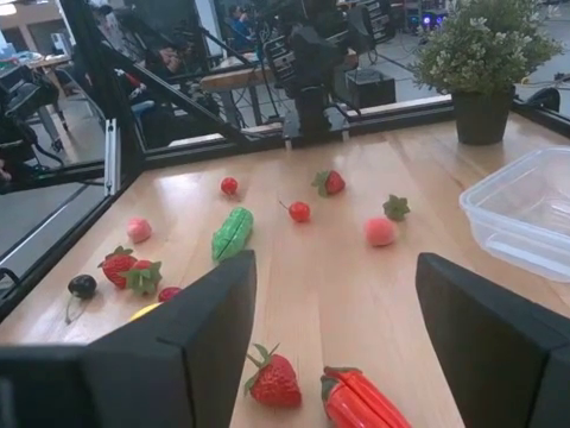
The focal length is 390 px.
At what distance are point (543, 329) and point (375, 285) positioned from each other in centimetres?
28.6

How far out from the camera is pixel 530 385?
0.203 feet

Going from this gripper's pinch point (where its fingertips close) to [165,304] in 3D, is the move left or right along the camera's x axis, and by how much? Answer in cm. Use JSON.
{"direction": "left", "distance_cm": 3.7}

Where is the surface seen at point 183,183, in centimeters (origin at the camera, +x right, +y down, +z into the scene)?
(-17.7, -5.3, 67.8)

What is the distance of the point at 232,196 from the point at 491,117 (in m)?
0.399

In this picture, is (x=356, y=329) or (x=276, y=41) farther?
(x=276, y=41)

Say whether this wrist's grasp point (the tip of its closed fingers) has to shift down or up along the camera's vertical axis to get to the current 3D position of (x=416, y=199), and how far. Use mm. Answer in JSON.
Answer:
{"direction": "up", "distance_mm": 37}

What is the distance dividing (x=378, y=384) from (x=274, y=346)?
3.38 inches

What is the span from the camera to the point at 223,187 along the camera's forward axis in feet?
1.931

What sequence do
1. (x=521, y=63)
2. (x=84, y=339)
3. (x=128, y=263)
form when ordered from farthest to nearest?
(x=521, y=63) → (x=128, y=263) → (x=84, y=339)

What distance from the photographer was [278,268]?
396mm

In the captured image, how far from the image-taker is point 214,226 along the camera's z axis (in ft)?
1.662

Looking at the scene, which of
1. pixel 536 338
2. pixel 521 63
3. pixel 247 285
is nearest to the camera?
pixel 536 338

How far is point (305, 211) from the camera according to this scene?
465 millimetres

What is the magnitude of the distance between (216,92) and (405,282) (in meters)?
2.002

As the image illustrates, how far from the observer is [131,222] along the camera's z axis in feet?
1.681

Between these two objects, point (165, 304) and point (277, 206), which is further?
point (277, 206)

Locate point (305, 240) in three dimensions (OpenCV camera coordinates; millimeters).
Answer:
(24, 30, 433)

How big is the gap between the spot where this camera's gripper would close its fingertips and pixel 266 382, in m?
0.166

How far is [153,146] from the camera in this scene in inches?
33.31

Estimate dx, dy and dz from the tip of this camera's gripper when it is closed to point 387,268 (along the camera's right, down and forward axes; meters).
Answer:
(0.083, 0.033, 0.252)

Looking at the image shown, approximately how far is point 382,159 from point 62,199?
691 millimetres

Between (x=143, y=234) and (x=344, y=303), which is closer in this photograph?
(x=344, y=303)

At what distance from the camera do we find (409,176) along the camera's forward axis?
0.529m

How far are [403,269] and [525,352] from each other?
0.302 m

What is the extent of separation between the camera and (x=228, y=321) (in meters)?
0.082

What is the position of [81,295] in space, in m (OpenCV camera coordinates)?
(-0.213, 0.085, 0.408)
